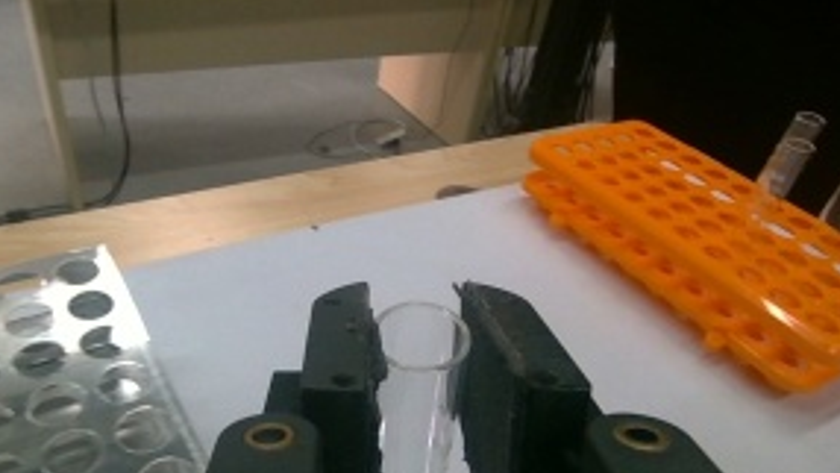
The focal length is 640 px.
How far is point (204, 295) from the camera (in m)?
0.377
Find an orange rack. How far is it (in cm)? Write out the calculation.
Position in the image: (723, 254)
Edge pixels: (685, 318), (760, 188)
Size in the image = sqrt((760 - 685)**2 + (318 - 188)**2) = 150 px
Real size ~ 9.6 cm
Depth = focal length * real size / size in the image = 640 * 9.6 / 150 = 41.0 cm
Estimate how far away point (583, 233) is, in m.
0.445
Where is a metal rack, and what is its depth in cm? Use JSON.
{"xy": [4, 418], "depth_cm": 21.1}
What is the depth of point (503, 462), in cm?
8.3
